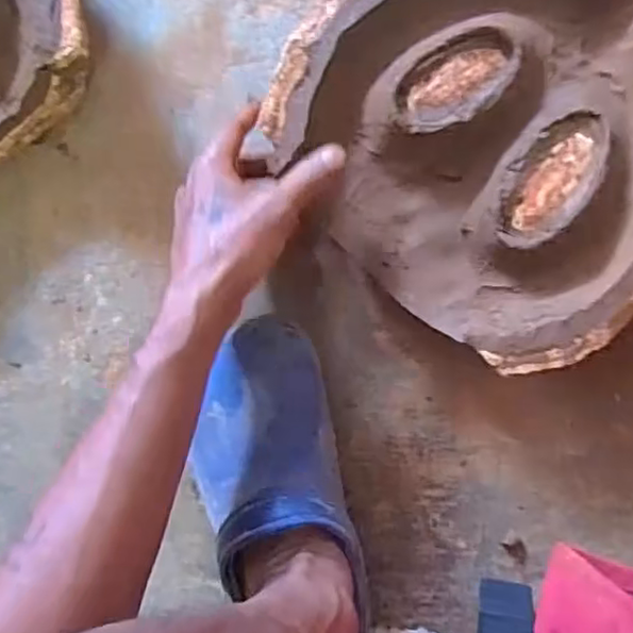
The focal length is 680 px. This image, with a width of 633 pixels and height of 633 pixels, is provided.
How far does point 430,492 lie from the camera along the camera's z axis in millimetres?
515

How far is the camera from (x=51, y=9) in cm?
45.1

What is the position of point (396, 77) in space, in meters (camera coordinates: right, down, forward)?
(0.051, -0.154, 0.439)

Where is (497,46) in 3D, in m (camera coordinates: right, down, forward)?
(0.115, -0.172, 0.436)

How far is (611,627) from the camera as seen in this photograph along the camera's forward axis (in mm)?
411

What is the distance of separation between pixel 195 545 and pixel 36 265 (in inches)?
10.17

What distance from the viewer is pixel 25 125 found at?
1.628 ft

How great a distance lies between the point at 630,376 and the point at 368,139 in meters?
0.25

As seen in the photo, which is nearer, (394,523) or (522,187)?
(522,187)

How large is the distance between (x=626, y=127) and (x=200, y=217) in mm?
273

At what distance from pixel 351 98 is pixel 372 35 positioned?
41 mm

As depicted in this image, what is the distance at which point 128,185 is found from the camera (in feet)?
1.72

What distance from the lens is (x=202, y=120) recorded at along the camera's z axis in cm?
51.0

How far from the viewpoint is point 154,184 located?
1.705 ft

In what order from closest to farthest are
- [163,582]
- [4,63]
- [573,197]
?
[573,197], [4,63], [163,582]

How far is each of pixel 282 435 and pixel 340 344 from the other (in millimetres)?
89

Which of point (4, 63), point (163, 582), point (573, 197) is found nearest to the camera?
point (573, 197)

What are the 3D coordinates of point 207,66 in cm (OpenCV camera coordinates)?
(-8.1, -18.5, 50.5)

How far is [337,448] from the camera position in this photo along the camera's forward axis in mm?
516

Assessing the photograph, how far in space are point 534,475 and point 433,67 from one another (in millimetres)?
297

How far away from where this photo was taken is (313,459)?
1.507 ft

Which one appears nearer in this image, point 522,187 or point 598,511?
point 522,187

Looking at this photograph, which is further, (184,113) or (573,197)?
(184,113)
